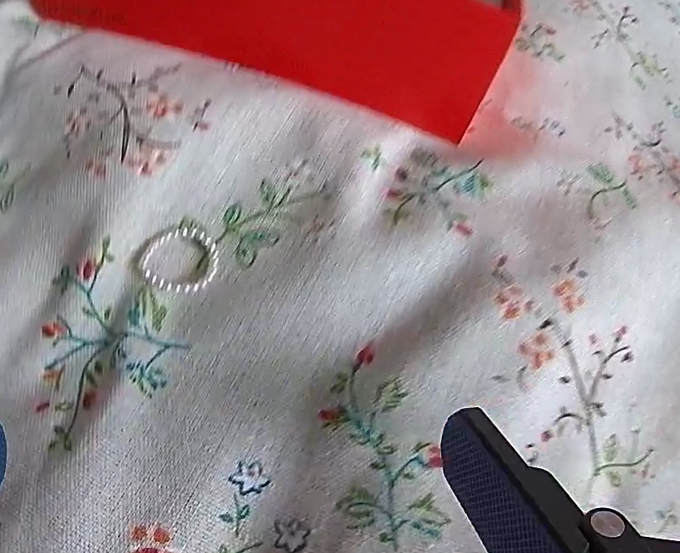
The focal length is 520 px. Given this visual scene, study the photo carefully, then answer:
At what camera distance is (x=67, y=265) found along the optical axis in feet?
0.433

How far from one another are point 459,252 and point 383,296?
27 millimetres

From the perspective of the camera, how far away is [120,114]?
0.498 ft

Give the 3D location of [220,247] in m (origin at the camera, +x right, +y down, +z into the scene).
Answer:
(-0.033, -0.008, 0.143)

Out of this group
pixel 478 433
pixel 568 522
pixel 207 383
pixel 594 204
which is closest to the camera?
pixel 568 522

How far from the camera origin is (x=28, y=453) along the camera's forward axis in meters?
0.108

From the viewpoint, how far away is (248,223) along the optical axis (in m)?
0.147

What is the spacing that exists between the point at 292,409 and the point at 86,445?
53mm

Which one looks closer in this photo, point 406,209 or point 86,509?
point 86,509

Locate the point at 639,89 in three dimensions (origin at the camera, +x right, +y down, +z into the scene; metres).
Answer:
(0.150, -0.086, 0.213)

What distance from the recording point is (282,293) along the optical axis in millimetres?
141

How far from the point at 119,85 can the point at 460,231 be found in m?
0.121

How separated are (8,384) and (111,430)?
32 millimetres

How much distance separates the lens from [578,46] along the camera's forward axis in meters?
0.216

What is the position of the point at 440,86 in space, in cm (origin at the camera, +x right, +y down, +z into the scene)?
(3.4, -6.0, 15.8)

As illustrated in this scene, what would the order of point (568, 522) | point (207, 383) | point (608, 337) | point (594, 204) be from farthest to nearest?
1. point (594, 204)
2. point (608, 337)
3. point (207, 383)
4. point (568, 522)

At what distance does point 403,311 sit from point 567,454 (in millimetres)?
64

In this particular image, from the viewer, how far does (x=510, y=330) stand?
0.143m

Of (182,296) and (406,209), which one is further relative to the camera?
(406,209)

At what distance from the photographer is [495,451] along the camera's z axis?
0.094 m

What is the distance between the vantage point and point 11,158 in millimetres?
142

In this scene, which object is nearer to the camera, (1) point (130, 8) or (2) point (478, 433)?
(2) point (478, 433)

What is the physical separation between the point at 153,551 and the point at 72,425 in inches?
1.49
